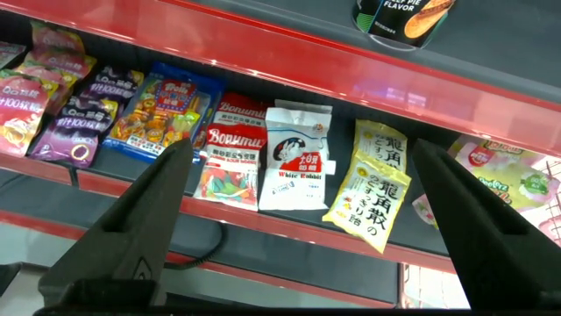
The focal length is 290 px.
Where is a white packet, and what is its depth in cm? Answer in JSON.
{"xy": [293, 191], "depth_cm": 58.3}
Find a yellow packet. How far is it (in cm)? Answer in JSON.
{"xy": [369, 200], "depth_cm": 60.5}
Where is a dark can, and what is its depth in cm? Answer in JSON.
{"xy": [401, 21], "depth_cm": 20.1}
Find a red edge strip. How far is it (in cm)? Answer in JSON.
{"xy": [63, 231], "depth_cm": 89.3}
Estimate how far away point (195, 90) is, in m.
0.647
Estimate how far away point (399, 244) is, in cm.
60.1
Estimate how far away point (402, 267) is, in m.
0.956
